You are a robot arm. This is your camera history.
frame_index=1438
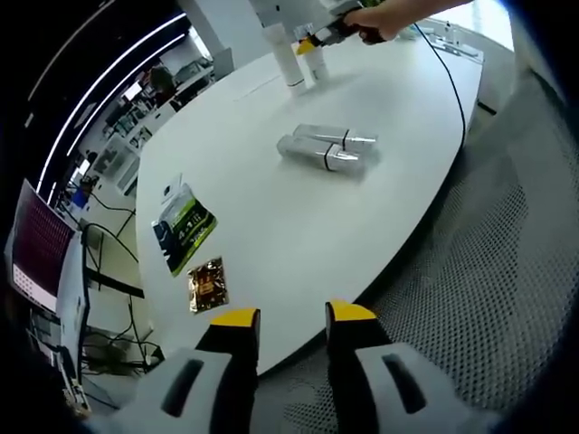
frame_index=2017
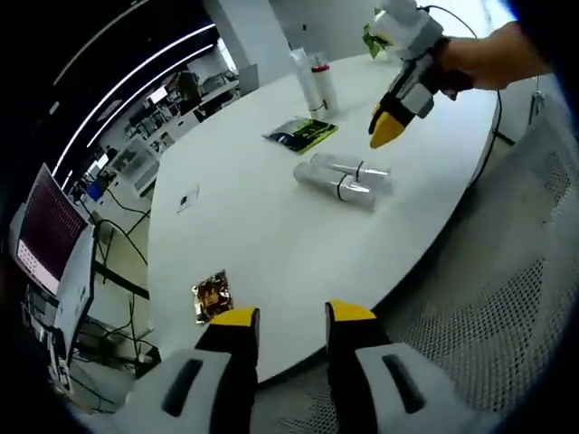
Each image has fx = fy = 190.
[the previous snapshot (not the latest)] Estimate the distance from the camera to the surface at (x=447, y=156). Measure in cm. 19.2
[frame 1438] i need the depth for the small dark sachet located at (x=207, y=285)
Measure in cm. 22.0
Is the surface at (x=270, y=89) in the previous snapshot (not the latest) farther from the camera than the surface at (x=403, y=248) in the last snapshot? Yep.
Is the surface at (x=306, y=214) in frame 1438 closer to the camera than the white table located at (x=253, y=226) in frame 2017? Yep.
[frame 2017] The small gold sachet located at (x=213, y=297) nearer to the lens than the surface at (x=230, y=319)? Nope.
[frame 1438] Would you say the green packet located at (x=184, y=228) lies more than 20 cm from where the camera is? Yep.
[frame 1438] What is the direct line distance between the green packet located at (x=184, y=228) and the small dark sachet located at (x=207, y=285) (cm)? 11.8
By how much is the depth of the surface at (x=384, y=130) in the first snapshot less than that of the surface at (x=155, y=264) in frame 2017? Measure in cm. 6.2
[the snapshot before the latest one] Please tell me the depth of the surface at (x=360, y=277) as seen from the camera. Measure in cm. 17.0
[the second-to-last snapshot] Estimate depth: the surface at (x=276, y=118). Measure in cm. 35.4
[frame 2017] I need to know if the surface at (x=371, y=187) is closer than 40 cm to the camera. Yep.
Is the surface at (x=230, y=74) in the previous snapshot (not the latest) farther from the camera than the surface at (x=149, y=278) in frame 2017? Yep.
